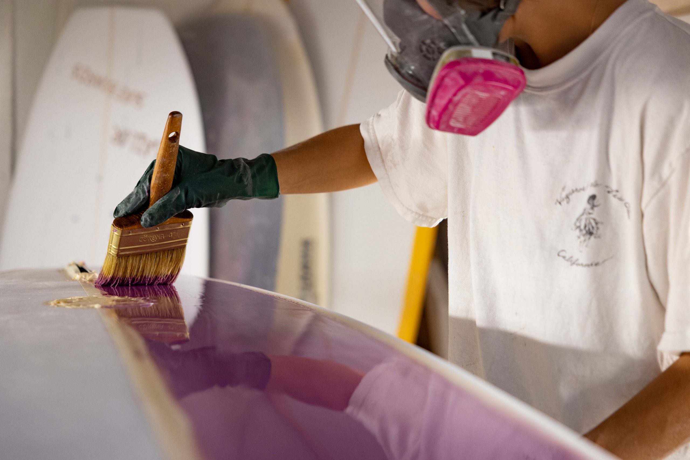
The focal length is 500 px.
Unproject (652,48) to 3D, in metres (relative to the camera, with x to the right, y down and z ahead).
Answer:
(0.47, -0.28, 0.77)

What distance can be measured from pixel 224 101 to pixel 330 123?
0.63 meters

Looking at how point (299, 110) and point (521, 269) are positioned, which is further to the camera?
point (299, 110)

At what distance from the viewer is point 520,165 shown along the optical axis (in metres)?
0.94

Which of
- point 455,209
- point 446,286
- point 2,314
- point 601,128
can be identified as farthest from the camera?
point 446,286

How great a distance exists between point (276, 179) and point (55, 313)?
51cm

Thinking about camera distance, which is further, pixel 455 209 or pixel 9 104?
pixel 9 104

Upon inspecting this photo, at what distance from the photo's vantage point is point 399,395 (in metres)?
0.53

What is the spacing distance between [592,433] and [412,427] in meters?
0.39

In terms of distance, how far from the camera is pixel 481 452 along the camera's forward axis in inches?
17.3

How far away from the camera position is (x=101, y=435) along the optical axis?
1.29 ft

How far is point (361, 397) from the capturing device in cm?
52

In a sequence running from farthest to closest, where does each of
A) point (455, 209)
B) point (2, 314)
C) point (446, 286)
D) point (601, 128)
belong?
point (446, 286) → point (455, 209) → point (601, 128) → point (2, 314)

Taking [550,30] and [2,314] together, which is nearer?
[2,314]

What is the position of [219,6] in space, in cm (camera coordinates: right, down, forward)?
(-75, -134, 300)

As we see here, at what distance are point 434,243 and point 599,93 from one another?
1.79 meters

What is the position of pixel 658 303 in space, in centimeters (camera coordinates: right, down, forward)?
(50, 12, 80)

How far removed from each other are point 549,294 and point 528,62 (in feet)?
1.44

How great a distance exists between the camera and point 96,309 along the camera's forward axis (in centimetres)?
75

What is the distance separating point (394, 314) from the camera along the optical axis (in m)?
2.66

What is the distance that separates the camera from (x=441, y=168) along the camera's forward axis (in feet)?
3.74

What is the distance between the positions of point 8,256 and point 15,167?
0.48 meters

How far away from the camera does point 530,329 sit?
92cm
